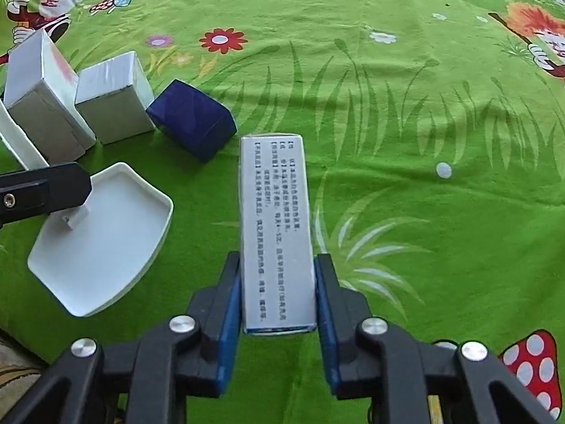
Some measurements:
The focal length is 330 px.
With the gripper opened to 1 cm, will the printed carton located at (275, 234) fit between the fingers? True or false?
false

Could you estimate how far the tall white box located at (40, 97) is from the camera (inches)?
approximately 6.0 in

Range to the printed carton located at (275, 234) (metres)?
approximately 0.111 m

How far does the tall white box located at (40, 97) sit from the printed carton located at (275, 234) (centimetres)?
approximately 15.6 cm

